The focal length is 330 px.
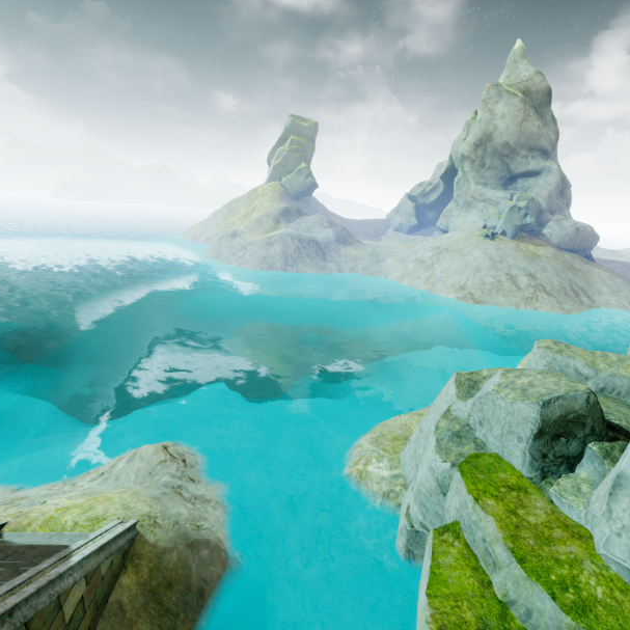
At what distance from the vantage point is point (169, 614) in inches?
249

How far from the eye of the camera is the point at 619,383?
8571 mm

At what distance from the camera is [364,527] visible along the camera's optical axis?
9505 millimetres

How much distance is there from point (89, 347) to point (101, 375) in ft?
24.3

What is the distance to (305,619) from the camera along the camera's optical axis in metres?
7.44

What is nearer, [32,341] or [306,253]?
[32,341]

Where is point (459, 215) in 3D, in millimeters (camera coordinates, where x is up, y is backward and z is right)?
(14369, -47683, 20739)

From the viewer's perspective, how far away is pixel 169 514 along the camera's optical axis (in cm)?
786

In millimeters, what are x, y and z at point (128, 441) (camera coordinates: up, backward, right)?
(-4564, -12022, -6750)

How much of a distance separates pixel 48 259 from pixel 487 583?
3013 inches

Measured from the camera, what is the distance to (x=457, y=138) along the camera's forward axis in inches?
2249

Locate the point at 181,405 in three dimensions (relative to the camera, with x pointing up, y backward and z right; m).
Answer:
(-3.86, -14.25, -5.74)

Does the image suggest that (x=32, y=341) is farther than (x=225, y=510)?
Yes

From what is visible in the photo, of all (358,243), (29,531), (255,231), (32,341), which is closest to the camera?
(29,531)

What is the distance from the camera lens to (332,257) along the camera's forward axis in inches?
1837

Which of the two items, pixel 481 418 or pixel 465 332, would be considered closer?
pixel 481 418

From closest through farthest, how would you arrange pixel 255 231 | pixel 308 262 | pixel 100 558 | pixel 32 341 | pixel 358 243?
pixel 100 558 < pixel 32 341 < pixel 308 262 < pixel 255 231 < pixel 358 243

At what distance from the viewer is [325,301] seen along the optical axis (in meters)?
38.2

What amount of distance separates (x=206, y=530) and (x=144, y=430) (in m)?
6.13

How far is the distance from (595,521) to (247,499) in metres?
8.33

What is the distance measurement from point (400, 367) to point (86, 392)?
22.0 metres

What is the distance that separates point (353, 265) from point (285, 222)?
41.6 ft

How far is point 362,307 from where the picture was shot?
37833mm
